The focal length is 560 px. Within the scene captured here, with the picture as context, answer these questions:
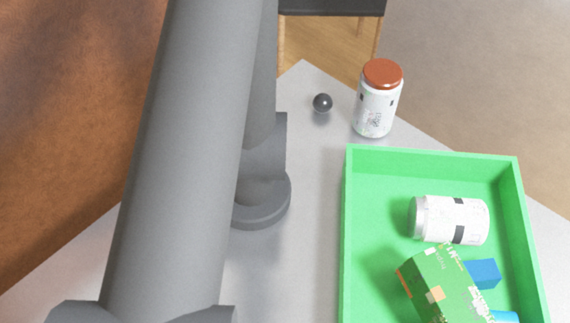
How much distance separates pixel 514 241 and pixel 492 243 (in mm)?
38

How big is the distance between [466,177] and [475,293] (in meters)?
0.30

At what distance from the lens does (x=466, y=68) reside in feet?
4.61

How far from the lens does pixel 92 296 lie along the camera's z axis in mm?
887

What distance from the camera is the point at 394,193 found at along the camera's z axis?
3.337ft

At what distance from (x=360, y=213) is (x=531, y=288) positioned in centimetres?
29.7

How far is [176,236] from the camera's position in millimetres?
381

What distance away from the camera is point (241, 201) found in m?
0.95

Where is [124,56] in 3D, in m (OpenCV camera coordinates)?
(-0.296, -0.194, 1.030)

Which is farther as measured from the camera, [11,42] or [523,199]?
[523,199]

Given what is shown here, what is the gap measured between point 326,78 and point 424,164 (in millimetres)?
310

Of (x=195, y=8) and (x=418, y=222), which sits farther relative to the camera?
(x=418, y=222)

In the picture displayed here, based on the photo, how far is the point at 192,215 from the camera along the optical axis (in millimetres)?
391

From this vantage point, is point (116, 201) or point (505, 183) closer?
point (505, 183)

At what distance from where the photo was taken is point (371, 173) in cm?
104.1

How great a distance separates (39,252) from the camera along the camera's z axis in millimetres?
1152

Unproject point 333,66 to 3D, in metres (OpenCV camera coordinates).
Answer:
(0.218, -0.430, 2.534)
